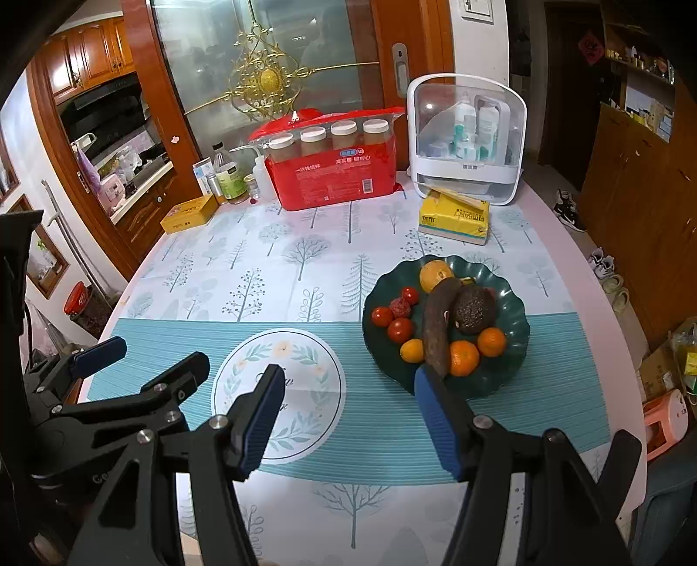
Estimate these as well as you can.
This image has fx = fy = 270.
Operator: Estimate depth: the dark banana near [438, 325].
(1) 56.0 cm
(2) 30.0 cm
Robot: (2) 30.0 cm
Operator: Is the point at [278, 316] less than 30 cm from the camera?
(1) No
(2) Yes
Robot: (1) No
Operator: Camera distance of the point at [478, 402]?
(1) 28.7 cm
(2) 196.4 cm
(3) 54.5 cm
(4) 103.5 cm
Robot: (1) 28.7 cm
Operator: Could you estimate how far the point at [576, 277] is from the camera?
(1) 37.2 cm
(2) 72.8 cm
(3) 19.0 cm
(4) 142.8 cm
Robot: (1) 37.2 cm
Operator: Quick sanity check: the point at [391, 308] more than 80 cm out from the camera?
(1) No
(2) Yes
Robot: (1) No
Operator: Guess how far the point at [169, 109] is from the lens.
(1) 26.3 cm
(2) 7.0 cm
(3) 13.5 cm
(4) 51.1 cm
Robot: (4) 51.1 cm
